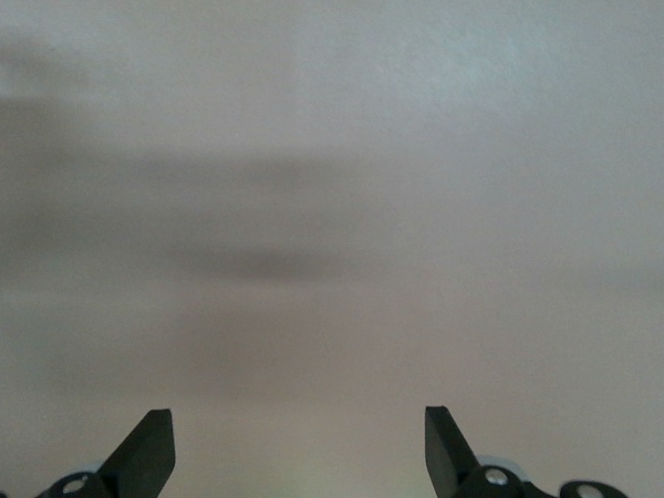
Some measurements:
> From the camera, how far is point (x=414, y=405)? Answer in a sentence.
The estimated depth of point (x=414, y=405) from the camera is 516 millimeters.
> Ranking point (x=263, y=204) and point (x=137, y=411) by distance from the camera, which comes out farther? Answer in a sentence.
Comparing how far point (x=263, y=204) and point (x=137, y=411) are from the camera, the farther is point (x=137, y=411).
> Is it point (x=331, y=487) or point (x=45, y=83) that's farther from the camera? Answer in a sentence.
Ranking point (x=331, y=487) and point (x=45, y=83) by depth, the farther comes out as point (x=331, y=487).
> Please report the distance between the lens and point (x=520, y=146). Answer in a sentence.
Along the camera's viewing axis, point (x=520, y=146) is 415 millimeters out.
> Based on this photo, what's the distance between point (x=263, y=126) and point (x=414, y=405)? Answer in a sentence.
distance from point (x=263, y=126) to point (x=414, y=405) is roughly 365 millimeters
> What's the depth to point (x=263, y=126)? Answer in a sentence.
From where the picture was taken, point (x=263, y=126) is about 430 millimeters away.
